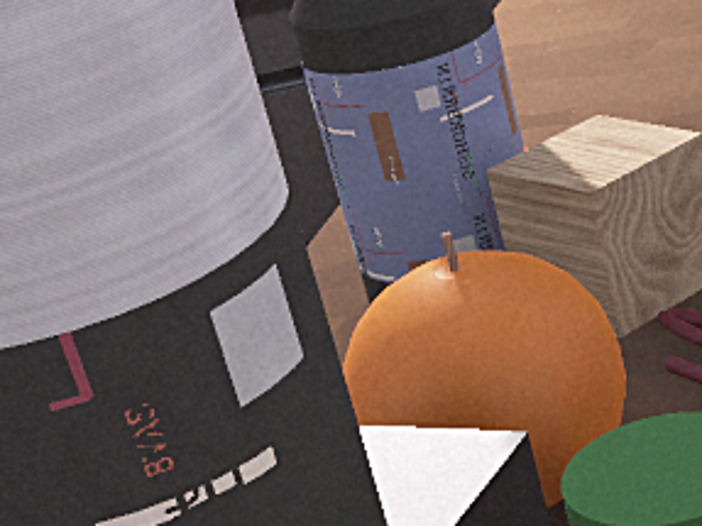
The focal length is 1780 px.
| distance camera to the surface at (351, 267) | 66.5 cm. |
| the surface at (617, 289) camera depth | 55.1 cm. |
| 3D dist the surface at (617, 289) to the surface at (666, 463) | 31.0 cm. |
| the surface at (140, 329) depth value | 26.8 cm. |
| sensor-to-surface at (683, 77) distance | 77.1 cm. |
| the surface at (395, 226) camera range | 59.1 cm. |
